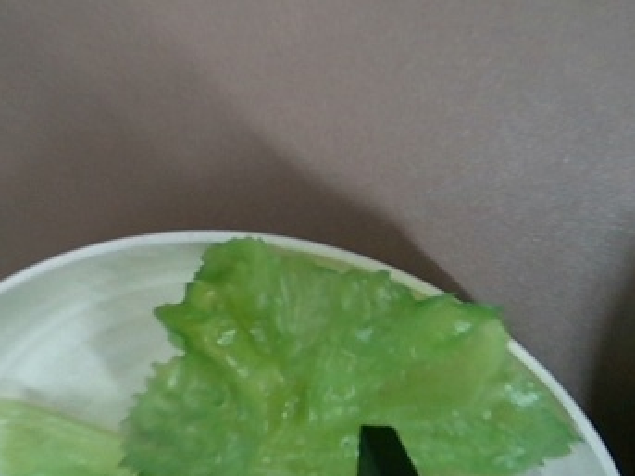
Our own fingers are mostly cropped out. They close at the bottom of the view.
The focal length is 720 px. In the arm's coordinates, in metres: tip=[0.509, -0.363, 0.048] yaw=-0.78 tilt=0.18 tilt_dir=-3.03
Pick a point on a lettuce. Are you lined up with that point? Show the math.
Lettuce: at (230, 460)
Going straight down, the gripper lands at: (177, 441)
Offset right in the picture ≈ 0.011 m
Offset up in the picture ≈ -0.014 m
Picture right, in the arm's axes = (cos(yaw), sin(yaw)) = (cos(-0.78), sin(-0.78)) = (0.711, -0.703)
Picture up, in the arm's axes = (-sin(yaw), cos(yaw)) = (0.703, 0.711)
Move = offset right · picture right + offset up · picture up = 0.011 · (0.711, -0.703) + (-0.014) · (0.703, 0.711) = (-0.002, -0.018) m
Goal = tip + move = (0.509, -0.363) + (-0.002, -0.018) = (0.507, -0.381) m
Length of the move = √((-0.002)² + (-0.018)²) = 0.018 m
Lined up (within 0.02 m)? 0.018 < 0.02, so yes
